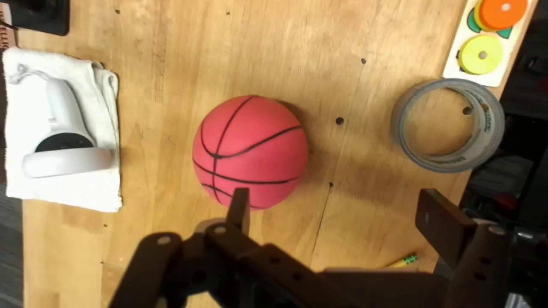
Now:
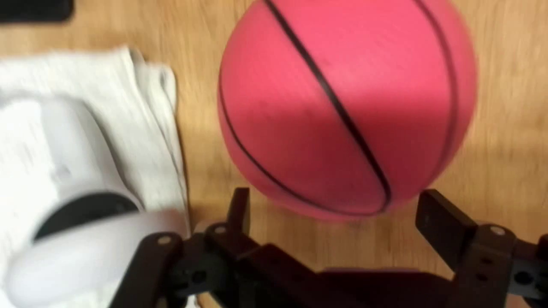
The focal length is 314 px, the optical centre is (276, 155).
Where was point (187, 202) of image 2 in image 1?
[119, 144]
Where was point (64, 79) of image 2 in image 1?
[60, 69]
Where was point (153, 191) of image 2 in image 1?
[101, 136]
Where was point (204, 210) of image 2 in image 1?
[127, 150]
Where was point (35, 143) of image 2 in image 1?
[43, 100]
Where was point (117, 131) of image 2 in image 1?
[84, 102]
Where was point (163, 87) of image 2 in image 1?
[110, 84]
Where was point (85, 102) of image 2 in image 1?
[69, 84]
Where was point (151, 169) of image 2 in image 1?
[100, 125]
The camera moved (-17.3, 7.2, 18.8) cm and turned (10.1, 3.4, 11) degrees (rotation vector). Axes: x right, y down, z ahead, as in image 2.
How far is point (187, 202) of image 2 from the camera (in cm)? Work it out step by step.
In image 1: (119, 144)
Lens distortion: small
With the camera's turn undone = (119, 144) rotated by (-10.1, -3.4, -11) degrees = (98, 234)
Shift in x = 98 - 187 = -89 px
Pixels from centre = 98 - 276 = -178 px
Depth = (focal length · move right - pixels from centre · move ahead) / shift = (314 · (-17.3) - (-178) · 18.8) / (-89) = (-5432.2 - (-3346.4)) / (-89) = -2085.8 / (-89) = 23.4 cm
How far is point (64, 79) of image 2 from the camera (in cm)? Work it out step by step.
In image 1: (60, 69)
Lens distortion: small
With the camera's turn undone = (60, 69) rotated by (-10.1, -3.4, -11) degrees = (29, 169)
Shift in y = 169 - 79 = 90 px
Pixels from centre = 169 - 155 = 14 px
Depth = (focal length · move down - pixels from centre · move ahead) / shift = (314 · 7.2 - 14 · 18.8) / 90 = (2260.8 - 263.2) / 90 = 1997.6 / 90 = 22.2 cm
